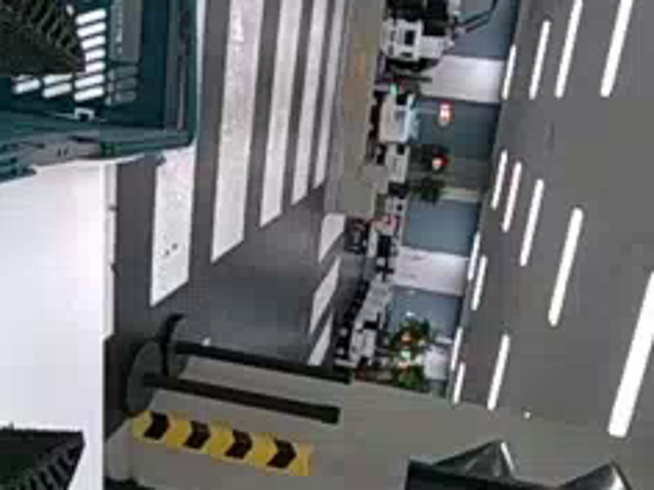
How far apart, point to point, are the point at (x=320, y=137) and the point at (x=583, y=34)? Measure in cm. 395.9 cm
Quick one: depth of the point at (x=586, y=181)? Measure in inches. 247.1 in
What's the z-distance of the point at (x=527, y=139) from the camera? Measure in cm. 993.2 cm
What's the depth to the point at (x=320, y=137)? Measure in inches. 231.5 in
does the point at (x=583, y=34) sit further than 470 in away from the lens nope
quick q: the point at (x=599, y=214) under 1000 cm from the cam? yep
